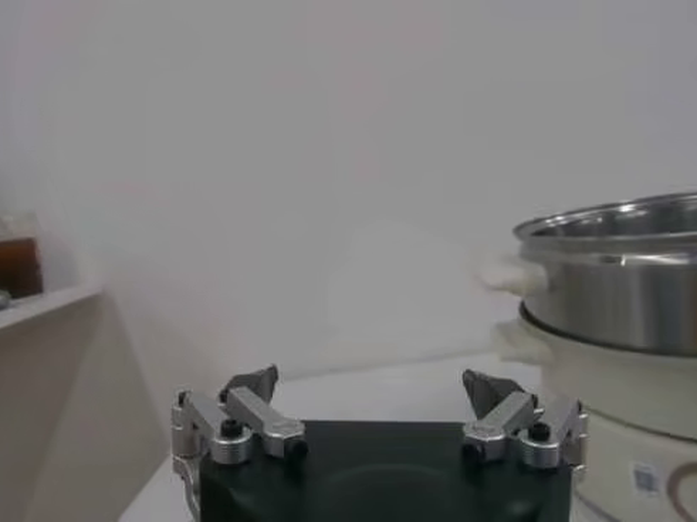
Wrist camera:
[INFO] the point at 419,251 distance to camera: 70.1 centimetres
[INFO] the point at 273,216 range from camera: 70.2 centimetres
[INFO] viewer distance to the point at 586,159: 66.9 centimetres
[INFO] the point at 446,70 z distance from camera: 66.2 centimetres
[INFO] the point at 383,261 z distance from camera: 70.5 centimetres
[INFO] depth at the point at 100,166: 70.3 centimetres
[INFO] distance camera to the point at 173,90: 68.4 centimetres
